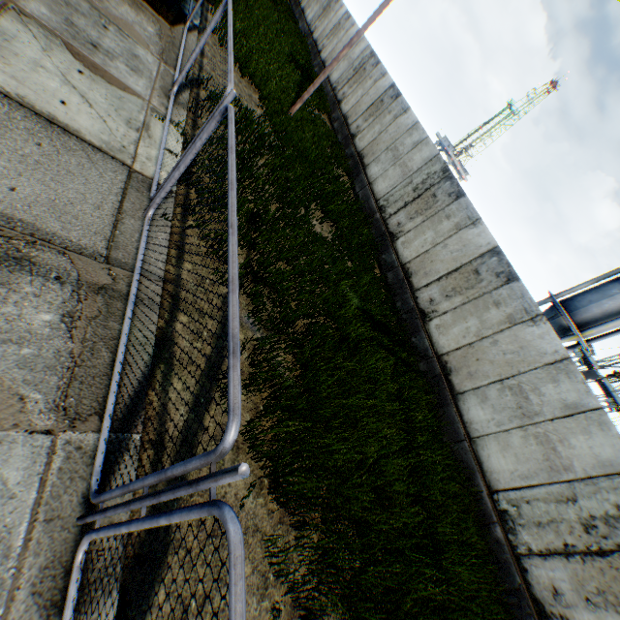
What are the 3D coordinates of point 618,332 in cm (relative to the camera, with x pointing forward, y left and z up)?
(2206, -2196, -162)

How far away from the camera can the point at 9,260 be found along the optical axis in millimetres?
3062

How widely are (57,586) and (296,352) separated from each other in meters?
3.93

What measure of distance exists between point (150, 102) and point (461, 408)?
10.3 metres

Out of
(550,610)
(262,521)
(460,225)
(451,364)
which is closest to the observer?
(262,521)

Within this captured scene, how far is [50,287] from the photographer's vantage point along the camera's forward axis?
3.22 metres

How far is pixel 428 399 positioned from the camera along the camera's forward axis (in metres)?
8.38

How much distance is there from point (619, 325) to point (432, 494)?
23786 millimetres

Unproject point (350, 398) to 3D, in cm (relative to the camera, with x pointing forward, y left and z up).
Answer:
(602, -78, -172)

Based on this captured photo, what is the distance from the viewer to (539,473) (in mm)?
7129

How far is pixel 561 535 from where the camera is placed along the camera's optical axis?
6.58 m

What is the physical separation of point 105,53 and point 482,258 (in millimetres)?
10331

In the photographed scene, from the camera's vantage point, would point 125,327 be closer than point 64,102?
Yes

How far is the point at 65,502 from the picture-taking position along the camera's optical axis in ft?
8.41

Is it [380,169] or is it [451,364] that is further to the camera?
[380,169]

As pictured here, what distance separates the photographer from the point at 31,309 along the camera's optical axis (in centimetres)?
301

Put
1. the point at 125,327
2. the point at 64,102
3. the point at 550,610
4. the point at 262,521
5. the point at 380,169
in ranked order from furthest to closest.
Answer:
the point at 380,169 → the point at 550,610 → the point at 64,102 → the point at 262,521 → the point at 125,327

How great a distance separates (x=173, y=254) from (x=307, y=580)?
15.6ft

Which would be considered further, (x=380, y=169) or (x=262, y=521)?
(x=380, y=169)

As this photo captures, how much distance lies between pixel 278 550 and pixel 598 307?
26.8 meters

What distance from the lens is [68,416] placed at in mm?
2838

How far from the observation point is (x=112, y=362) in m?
3.33

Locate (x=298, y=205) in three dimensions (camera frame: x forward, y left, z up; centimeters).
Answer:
(919, 33, 309)
